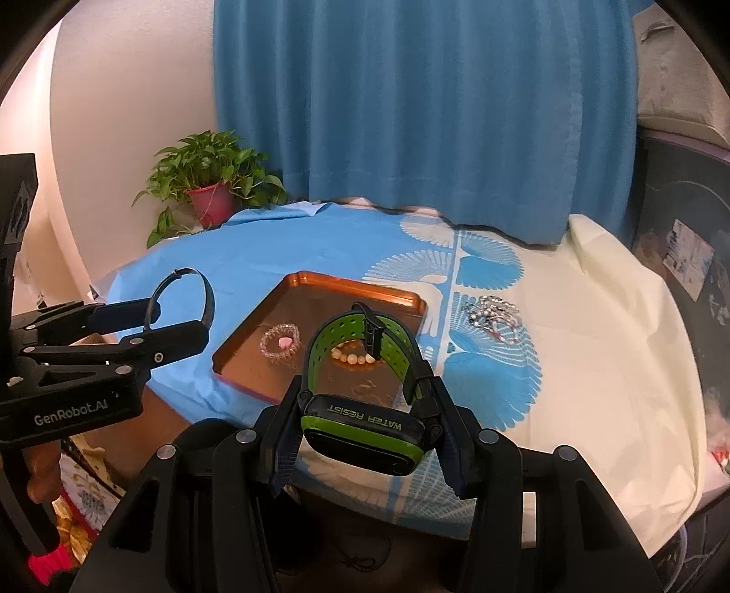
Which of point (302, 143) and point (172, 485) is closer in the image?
point (172, 485)

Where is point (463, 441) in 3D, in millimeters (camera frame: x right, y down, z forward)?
(29, 39, 73)

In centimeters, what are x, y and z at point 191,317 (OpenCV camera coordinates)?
(-30.8, 1.5, 42.7)

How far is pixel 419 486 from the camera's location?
0.23 metres

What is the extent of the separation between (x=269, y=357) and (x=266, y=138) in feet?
2.44

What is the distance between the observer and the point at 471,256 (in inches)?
23.28

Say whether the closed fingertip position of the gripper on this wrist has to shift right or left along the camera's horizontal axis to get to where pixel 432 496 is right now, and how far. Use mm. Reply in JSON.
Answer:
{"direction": "right", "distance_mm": 65}

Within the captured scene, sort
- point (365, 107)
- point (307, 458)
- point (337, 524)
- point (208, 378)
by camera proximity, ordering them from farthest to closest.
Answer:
point (365, 107)
point (337, 524)
point (208, 378)
point (307, 458)

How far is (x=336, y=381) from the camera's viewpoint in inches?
13.24

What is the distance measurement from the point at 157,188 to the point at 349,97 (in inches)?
23.28

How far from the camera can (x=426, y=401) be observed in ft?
0.32

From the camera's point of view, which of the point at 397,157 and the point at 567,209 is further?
the point at 397,157

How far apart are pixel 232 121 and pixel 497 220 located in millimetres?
919

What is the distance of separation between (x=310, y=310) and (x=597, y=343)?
0.51m

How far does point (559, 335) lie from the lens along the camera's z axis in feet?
1.27

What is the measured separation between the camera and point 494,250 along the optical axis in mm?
618

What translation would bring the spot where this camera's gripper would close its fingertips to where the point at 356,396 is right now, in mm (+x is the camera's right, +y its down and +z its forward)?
(-13, 67, 190)

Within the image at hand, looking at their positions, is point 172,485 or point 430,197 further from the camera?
point 430,197

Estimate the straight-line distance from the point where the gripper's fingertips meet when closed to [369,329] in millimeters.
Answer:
27

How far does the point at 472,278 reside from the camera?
1.705 ft

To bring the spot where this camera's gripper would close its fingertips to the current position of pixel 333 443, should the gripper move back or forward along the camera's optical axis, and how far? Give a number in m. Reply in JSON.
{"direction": "back", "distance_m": 0.040}

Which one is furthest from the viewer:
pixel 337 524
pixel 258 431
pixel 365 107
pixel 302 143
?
pixel 302 143

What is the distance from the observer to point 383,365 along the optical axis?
0.35 m

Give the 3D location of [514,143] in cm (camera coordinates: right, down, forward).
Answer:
(35.0, -38.8, 51.1)

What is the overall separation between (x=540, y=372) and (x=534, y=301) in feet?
0.59

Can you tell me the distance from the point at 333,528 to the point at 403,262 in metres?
0.67

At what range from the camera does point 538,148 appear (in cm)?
47.1
